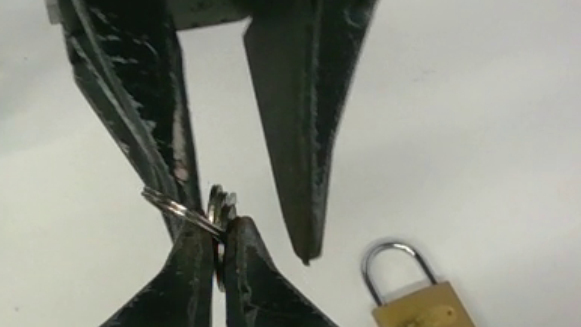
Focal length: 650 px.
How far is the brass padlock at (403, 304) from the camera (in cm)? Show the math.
Real span ≈ 6.4 cm
Edge pixels: (374, 319), (446, 283)
Span in the image = √((446 - 374)² + (319 - 283)²) = 80 px
Depth = focal length × real span / span in the image = 650 × 6.4 / 80 = 52.0 cm
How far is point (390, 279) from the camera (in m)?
0.528
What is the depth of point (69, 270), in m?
0.537
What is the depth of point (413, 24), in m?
0.683
